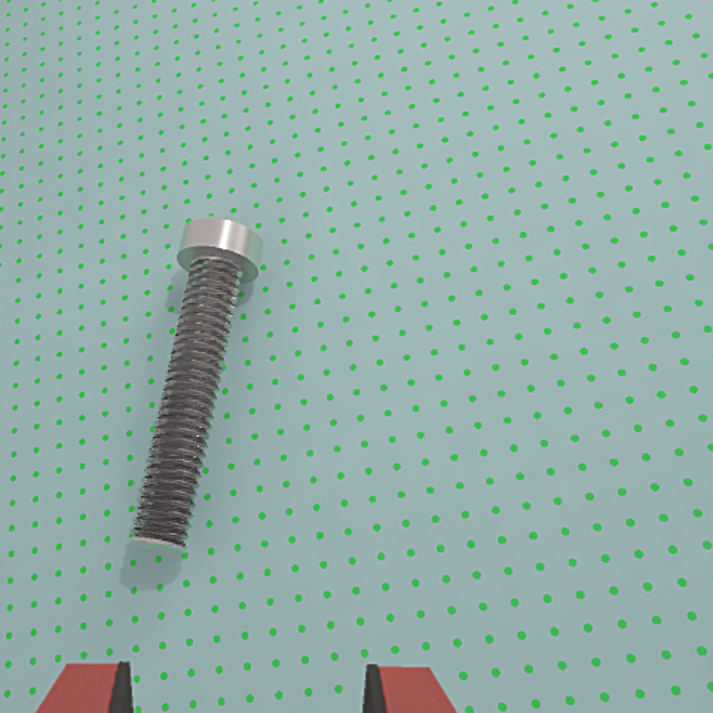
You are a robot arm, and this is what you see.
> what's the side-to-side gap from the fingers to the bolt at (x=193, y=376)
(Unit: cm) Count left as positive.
+2.0
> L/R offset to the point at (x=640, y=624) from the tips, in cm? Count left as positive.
-11.4
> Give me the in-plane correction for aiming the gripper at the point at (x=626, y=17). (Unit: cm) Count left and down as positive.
[-14.3, -7.0]
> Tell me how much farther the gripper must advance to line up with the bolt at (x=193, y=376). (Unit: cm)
17.3
